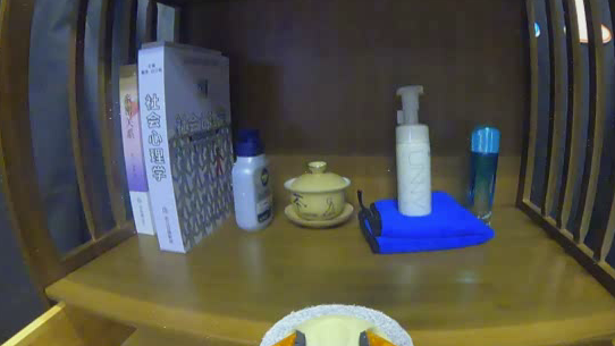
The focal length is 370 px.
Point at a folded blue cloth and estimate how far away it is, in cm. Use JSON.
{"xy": [428, 225], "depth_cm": 39.8}
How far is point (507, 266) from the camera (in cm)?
32.9
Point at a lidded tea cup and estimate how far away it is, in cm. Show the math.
Position in the image: (319, 194)
Endpoints: (287, 194), (347, 194)
Size in pixels = 347 − 287 = 60 px
Real size ≈ 7.2 cm
Distance = focal length × real size / size in pixels = 370 × 7.2 / 60 = 44.4 cm
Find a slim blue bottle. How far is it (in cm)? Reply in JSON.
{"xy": [483, 168], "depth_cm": 42.4}
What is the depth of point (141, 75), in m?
0.331
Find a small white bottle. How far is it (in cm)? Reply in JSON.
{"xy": [251, 183], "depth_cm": 42.5}
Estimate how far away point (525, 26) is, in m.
0.437
